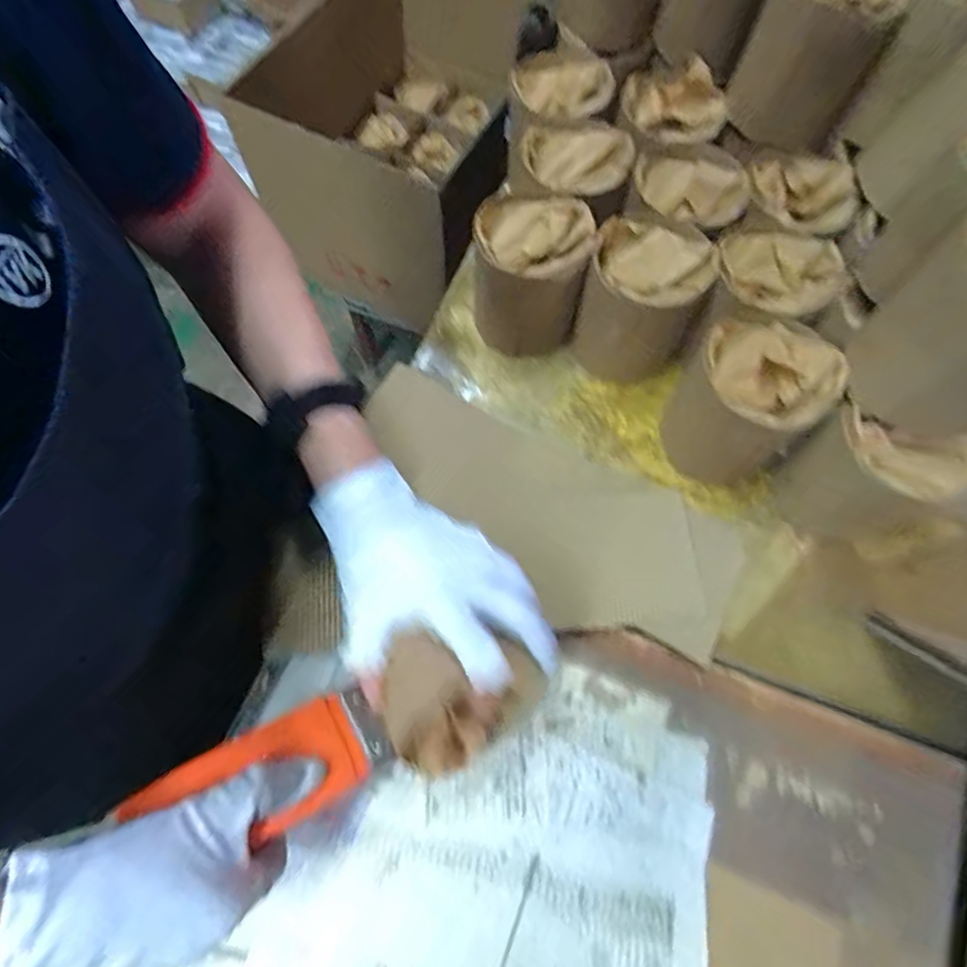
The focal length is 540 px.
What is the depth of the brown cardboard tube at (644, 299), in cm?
50.9
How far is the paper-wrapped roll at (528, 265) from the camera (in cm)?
52.2
